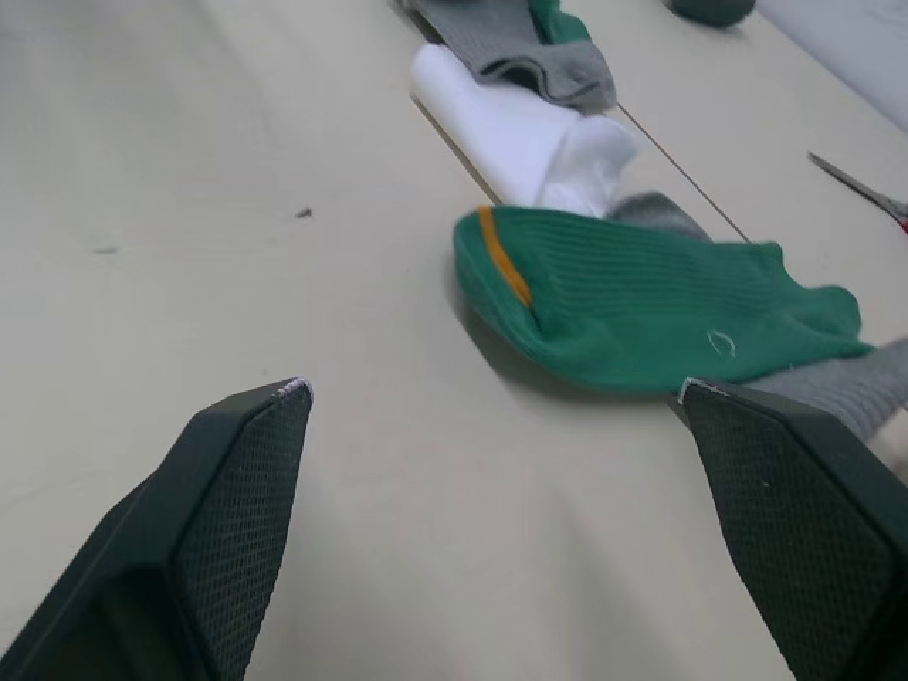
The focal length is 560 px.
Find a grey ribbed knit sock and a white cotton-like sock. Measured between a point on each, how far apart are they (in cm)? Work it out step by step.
Grey ribbed knit sock: pixel (861, 390), depth ≈ 17.2 cm
White cotton-like sock: pixel (508, 131), depth ≈ 23.1 cm
Offset in the image plane ≈ 14.7 cm
Depth offset = 23.1 − 17.2 = 5.9 cm
Straight-line distance = √(offset in the image plane² + depth offset²) = √(14.7² + 5.9²) = 15.8 cm
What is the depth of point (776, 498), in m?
0.074
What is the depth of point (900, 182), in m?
0.428
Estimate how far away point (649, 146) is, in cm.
30.2
